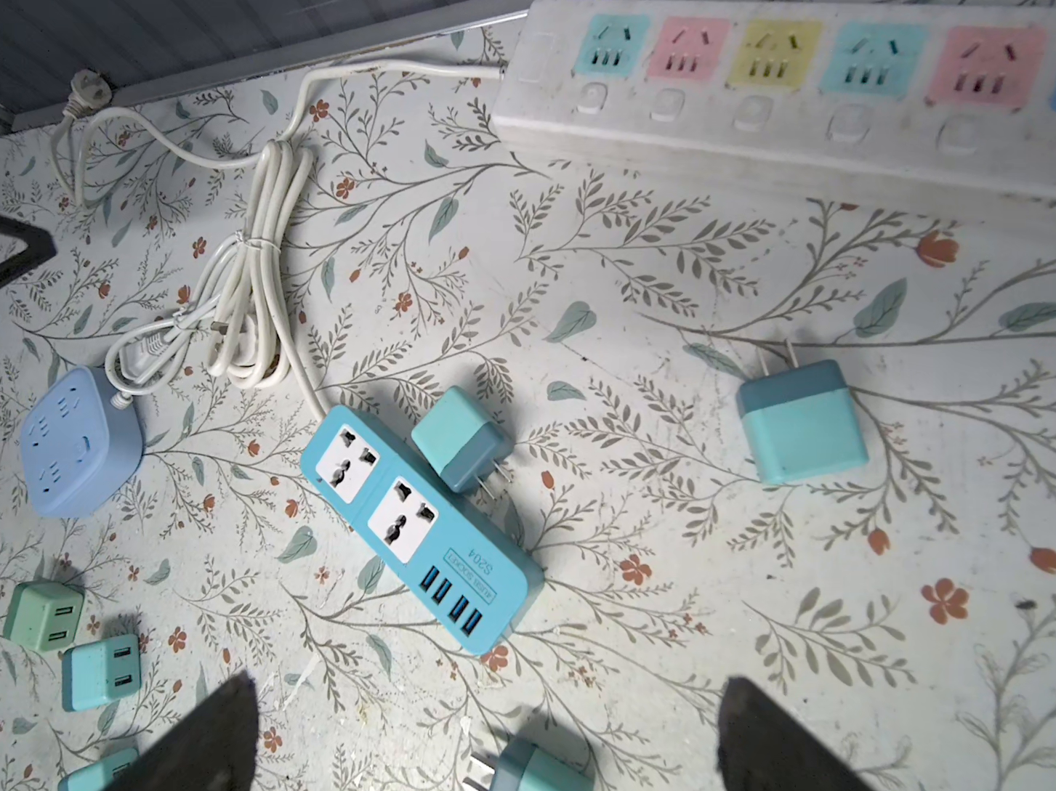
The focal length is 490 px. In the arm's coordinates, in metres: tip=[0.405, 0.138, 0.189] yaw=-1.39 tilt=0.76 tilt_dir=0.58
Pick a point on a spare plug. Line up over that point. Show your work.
Spare plug: at (458, 437)
Spot straight below the gripper: (601, 601)
Gap right in the picture: about -0.069 m
Gap up in the picture: about 0.082 m
Picture right, in the arm's axes = (cos(yaw), sin(yaw)) = (cos(-1.39), sin(-1.39)) = (0.180, -0.984)
Picture up, in the arm's axes = (-sin(yaw), cos(yaw)) = (0.984, 0.180)
Move = gap right * picture right + gap up * picture up = -0.069 * (0.180, -0.984) + 0.082 * (0.984, 0.180) = (0.068, 0.083) m
New position = tip + move = (0.405, 0.138) + (0.068, 0.083) = (0.473, 0.221) m
Distance to move = sqrt(0.068^2 + 0.083^2) = 0.107 m
Lined up to begin with (within 0.02 m)? 0.107 >= 0.02, so no
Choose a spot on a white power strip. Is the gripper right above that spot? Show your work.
White power strip: at (873, 114)
Spot straight below the gripper: (601, 601)
Gap right in the picture: about 0.138 m
Gap up in the picture: about 0.205 m
Picture right, in the arm's axes = (cos(yaw), sin(yaw)) = (cos(-1.39), sin(-1.39)) = (0.180, -0.984)
Picture up, in the arm's axes = (-sin(yaw), cos(yaw)) = (0.984, 0.180)
Move = gap right * picture right + gap up * picture up = 0.138 * (0.180, -0.984) + 0.205 * (0.984, 0.180) = (0.227, -0.099) m
New position = tip + move = (0.405, 0.138) + (0.227, -0.099) = (0.632, 0.039) m
Distance to move = sqrt(0.227^2 + (-0.099)^2) = 0.248 m
Lined up (within 0.02 m)? 0.248 >= 0.02, so no
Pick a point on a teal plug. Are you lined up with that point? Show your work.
Teal plug: at (802, 427)
Spot straight below the gripper: (601, 601)
Gap right in the picture: about 0.096 m
Gap up in the picture: about 0.075 m
Picture right, in the arm's axes = (cos(yaw), sin(yaw)) = (cos(-1.39), sin(-1.39)) = (0.180, -0.984)
Picture up, in the arm's axes = (-sin(yaw), cos(yaw)) = (0.984, 0.180)
Move = gap right * picture right + gap up * picture up = 0.096 * (0.180, -0.984) + 0.075 * (0.984, 0.180) = (0.091, -0.081) m
New position = tip + move = (0.405, 0.138) + (0.091, -0.081) = (0.496, 0.057) m
Distance to move = sqrt(0.091^2 + (-0.081)^2) = 0.122 m
Lined up (within 0.02 m)? 0.122 >= 0.02, so no
